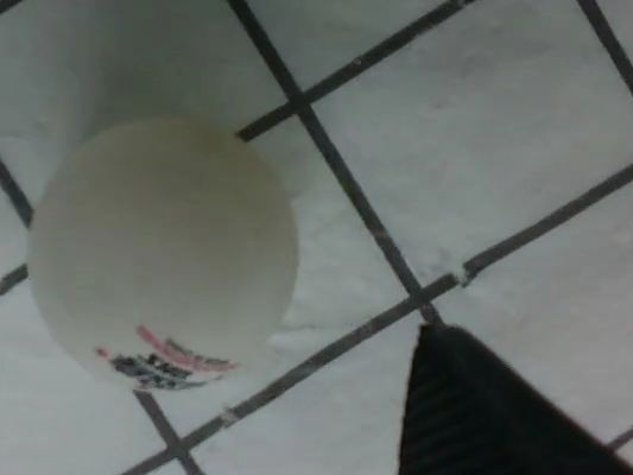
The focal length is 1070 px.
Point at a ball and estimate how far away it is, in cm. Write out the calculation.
Pixel: (163, 232)
Edges: (163, 120), (163, 390)
Size in pixels = 390 - 120 = 270 px
True size: about 3.9 cm
Depth = focal length * true size / size in pixels = 1070 * 3.9 / 270 = 15.5 cm
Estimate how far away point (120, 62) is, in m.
0.18
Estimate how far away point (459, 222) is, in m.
0.18
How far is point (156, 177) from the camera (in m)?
0.15
